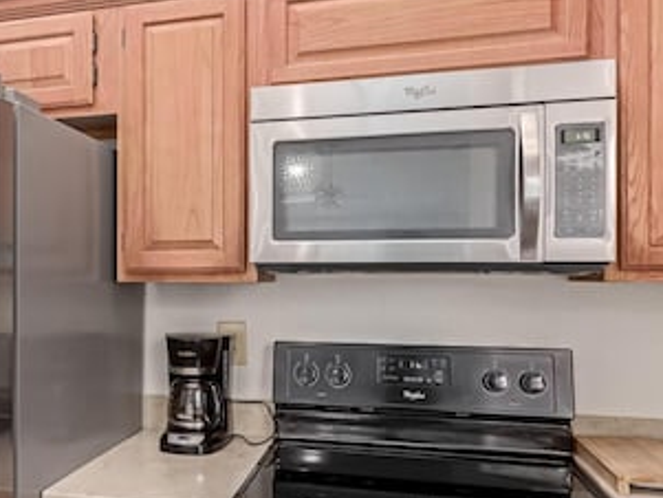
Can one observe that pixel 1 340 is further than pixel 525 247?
No

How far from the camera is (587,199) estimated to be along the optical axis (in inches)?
65.0

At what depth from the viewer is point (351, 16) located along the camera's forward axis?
1.76 metres

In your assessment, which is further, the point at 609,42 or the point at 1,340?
the point at 609,42

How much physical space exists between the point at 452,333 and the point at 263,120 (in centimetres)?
80

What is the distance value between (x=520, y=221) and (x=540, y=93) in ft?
0.91

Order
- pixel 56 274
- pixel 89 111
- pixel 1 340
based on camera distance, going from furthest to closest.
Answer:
pixel 89 111
pixel 56 274
pixel 1 340

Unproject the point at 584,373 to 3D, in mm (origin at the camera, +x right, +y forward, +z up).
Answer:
(641, 2011, -329)

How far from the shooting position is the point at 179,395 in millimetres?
1866

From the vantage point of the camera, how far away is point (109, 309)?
1.86 metres

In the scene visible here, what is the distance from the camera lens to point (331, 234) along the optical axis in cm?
171

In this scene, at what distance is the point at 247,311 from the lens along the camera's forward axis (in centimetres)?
212

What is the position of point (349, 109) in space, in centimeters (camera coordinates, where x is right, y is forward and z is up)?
(3, 171, 32)

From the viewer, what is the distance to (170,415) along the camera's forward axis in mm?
1875

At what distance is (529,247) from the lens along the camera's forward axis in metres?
1.65

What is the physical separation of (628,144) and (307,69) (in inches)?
28.4

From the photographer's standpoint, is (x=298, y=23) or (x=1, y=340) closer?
(x=1, y=340)

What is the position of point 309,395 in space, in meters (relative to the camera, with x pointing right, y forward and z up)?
(-0.07, 1.95, -0.40)

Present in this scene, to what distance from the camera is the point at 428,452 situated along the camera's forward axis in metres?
1.88

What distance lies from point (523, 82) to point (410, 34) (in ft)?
0.90

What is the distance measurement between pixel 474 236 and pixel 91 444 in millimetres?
1048

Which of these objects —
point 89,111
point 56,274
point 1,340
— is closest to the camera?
point 1,340

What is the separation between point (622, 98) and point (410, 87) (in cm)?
44
